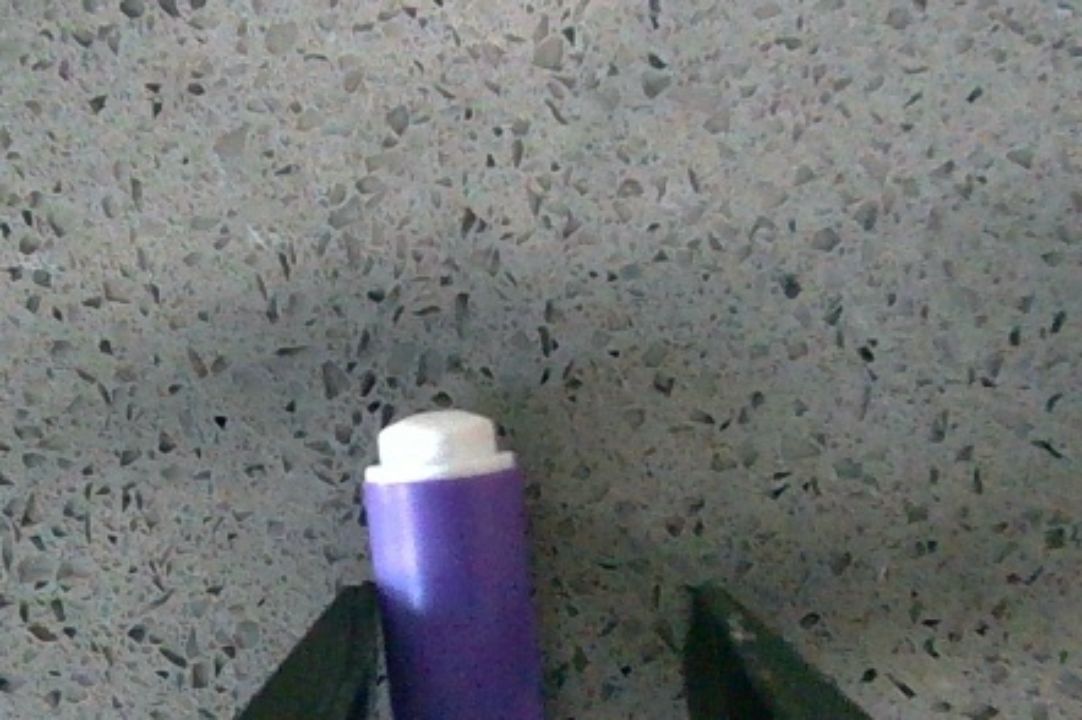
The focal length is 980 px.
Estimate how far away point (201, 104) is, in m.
0.10
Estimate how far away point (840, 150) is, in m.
0.10
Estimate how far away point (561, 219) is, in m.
0.10
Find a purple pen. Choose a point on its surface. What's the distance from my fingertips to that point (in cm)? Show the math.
Where the fingertips would meet: at (519, 629), depth ≈ 10.2 cm
Purple pen: at (446, 513), depth ≈ 8.9 cm
Forward = object depth - fingertip depth = 8.9 - 10.2 = -1.3 cm
Right of the fingertips ≈ -0.8 cm
Down from the fingertips ≈ -1.3 cm
Distance = √(forward² + right² + down²) = √((-1.3)² + (-0.8)² + (-1.3)²) = 2.0 cm
